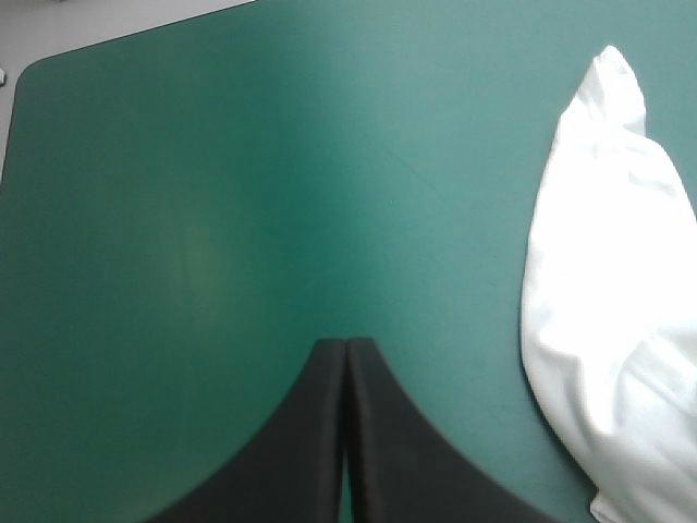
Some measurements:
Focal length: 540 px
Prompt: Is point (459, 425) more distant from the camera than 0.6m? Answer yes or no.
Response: no

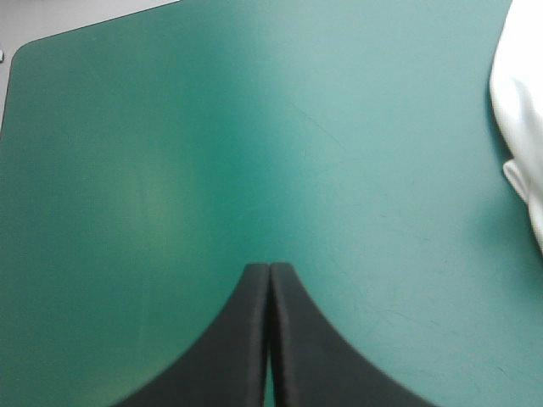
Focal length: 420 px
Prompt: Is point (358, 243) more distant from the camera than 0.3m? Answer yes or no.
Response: yes

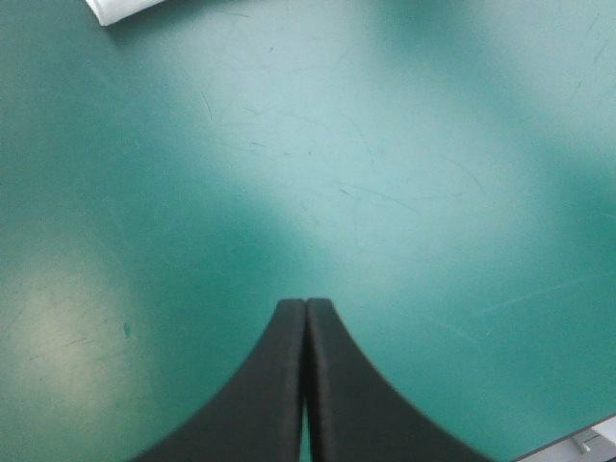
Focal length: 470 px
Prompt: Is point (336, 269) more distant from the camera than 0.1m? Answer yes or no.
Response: yes

